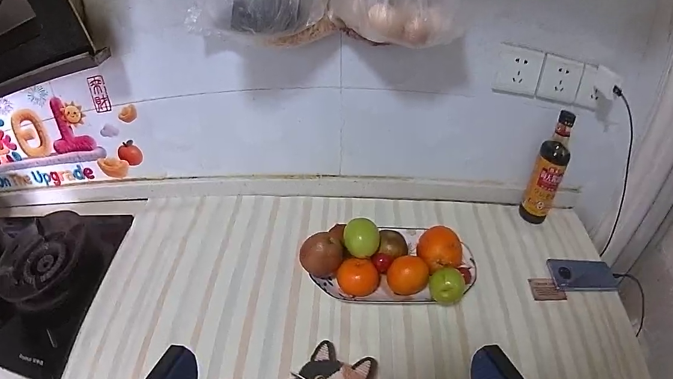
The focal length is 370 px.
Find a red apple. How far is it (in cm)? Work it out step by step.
Position in the image: (321, 254)
Edges: (306, 271), (338, 240)
Apparent size = √((338 - 306)² + (271 - 240)²) = 45 px
Actual size ≈ 6.6 cm
Depth = focal length · actual size / apparent size = 370 · 6.6 / 45 = 54.3 cm
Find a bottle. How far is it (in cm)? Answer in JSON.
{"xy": [546, 178], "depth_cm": 61.9}
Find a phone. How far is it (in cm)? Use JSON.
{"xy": [582, 275], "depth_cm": 59.3}
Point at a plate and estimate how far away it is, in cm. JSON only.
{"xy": [468, 261], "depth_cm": 59.8}
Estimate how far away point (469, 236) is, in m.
0.675
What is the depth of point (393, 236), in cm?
58.3
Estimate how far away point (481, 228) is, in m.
0.689
